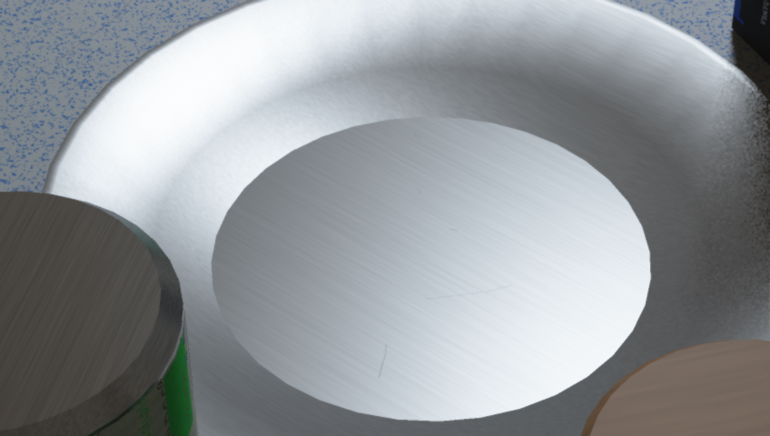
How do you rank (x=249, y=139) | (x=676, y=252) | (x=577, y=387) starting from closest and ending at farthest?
1. (x=577, y=387)
2. (x=676, y=252)
3. (x=249, y=139)

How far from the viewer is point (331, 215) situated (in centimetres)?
56.7

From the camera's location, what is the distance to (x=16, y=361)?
381mm

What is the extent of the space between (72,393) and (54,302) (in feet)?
0.08

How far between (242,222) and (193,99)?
0.04 metres

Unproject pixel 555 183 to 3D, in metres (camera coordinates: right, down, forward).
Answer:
(0.048, -0.010, 0.575)

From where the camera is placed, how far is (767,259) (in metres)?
0.53

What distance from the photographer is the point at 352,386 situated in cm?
51.9

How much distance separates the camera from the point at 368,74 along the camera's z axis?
604 mm

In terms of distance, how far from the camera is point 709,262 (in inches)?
21.36

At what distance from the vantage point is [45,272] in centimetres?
39.9

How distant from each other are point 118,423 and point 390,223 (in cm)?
19.7

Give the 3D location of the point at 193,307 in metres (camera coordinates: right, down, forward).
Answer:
(-0.050, 0.024, 0.537)

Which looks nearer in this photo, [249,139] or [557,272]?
[557,272]

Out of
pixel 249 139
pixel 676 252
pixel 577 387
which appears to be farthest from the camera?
pixel 249 139

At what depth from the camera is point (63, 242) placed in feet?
1.33

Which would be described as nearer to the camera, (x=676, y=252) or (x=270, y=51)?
(x=676, y=252)

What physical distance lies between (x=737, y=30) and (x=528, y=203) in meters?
0.11

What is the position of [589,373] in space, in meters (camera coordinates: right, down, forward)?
(0.052, 0.040, 0.521)

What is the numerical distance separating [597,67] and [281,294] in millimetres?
122

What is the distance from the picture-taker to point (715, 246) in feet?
1.79

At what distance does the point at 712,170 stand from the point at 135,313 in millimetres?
225
